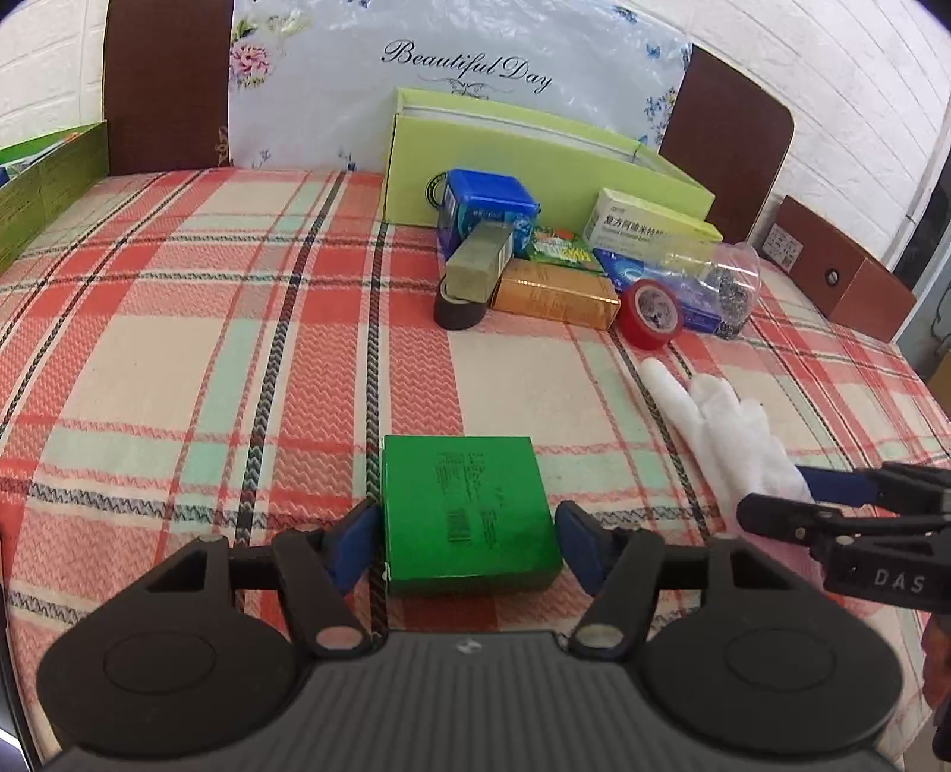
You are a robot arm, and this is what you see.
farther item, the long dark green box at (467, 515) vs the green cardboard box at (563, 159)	green cardboard box
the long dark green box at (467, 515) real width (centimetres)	5.5
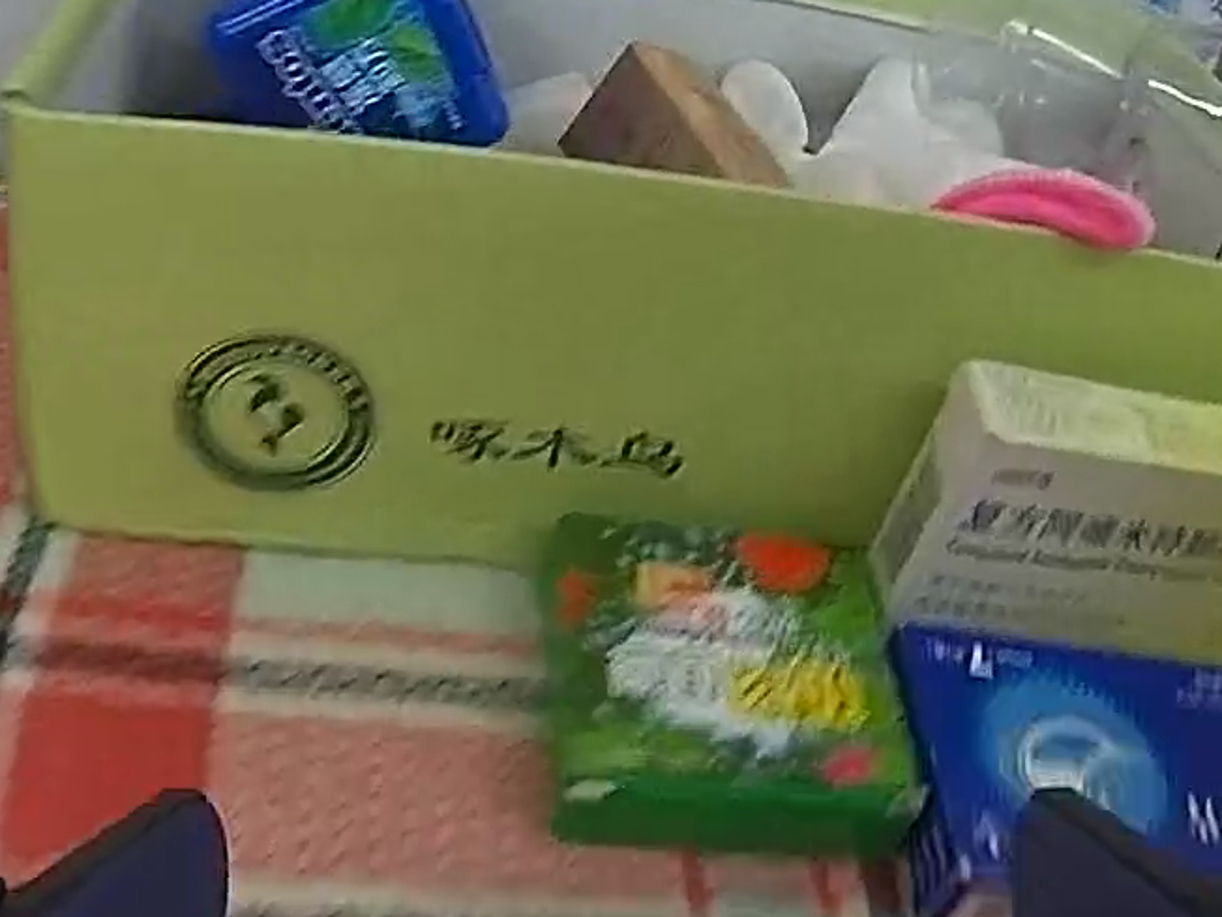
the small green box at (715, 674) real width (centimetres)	6.2
